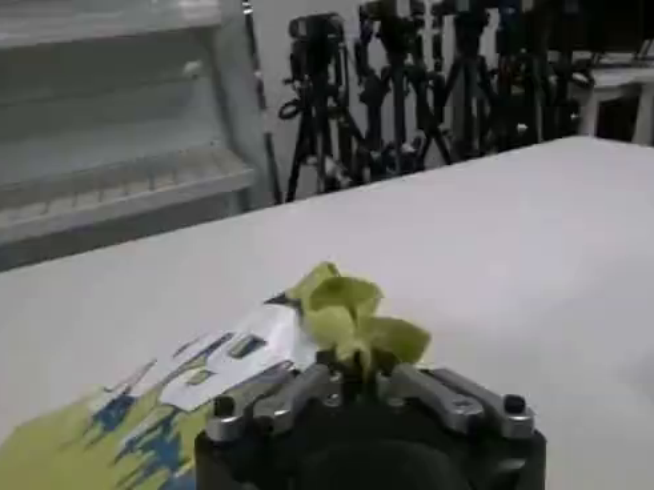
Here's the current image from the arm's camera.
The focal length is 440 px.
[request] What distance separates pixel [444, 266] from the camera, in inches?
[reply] About 16.8 inches.
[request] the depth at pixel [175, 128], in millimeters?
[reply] About 1295 millimeters.
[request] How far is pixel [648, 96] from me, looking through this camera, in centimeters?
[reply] About 150.4 centimeters.
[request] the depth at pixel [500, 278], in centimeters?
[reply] About 39.5 centimeters.
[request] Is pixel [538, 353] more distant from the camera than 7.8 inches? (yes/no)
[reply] Yes.
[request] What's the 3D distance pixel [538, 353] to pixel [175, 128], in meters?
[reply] About 1.230 meters.
